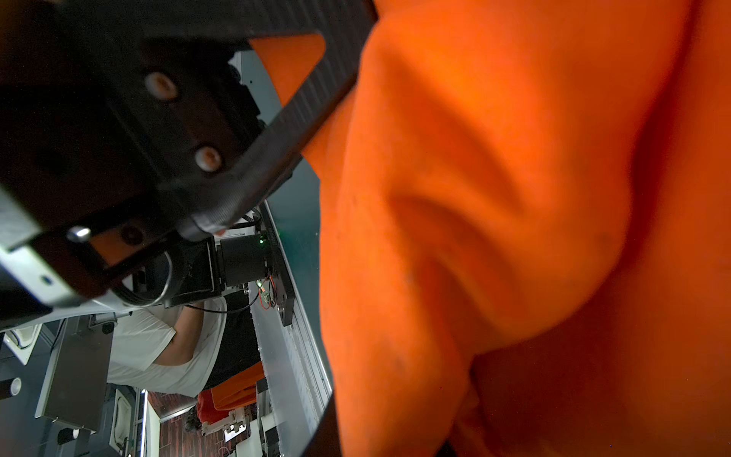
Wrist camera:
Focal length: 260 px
Input: What lateral correction lines the TCP up with the shorts at (514, 198)? A rough figure will do. Say it as you would aloud.
Output: Right three centimetres
Input: How far is the shorts at (514, 198) from me, looking through this camera? A rough figure will do. Say it as you would aloud.
Output: Five centimetres
